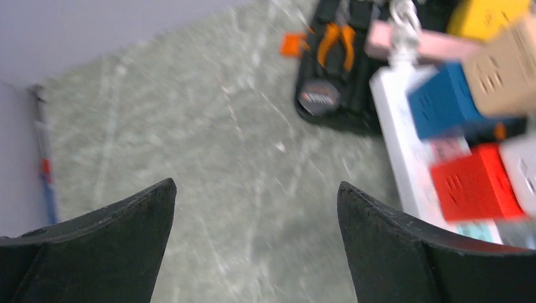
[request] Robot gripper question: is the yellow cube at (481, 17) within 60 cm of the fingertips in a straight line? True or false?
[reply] true
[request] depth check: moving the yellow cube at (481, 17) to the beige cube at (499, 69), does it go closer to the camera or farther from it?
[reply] closer
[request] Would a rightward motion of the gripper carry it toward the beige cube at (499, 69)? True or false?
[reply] true
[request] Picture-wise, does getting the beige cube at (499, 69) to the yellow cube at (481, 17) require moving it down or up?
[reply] up
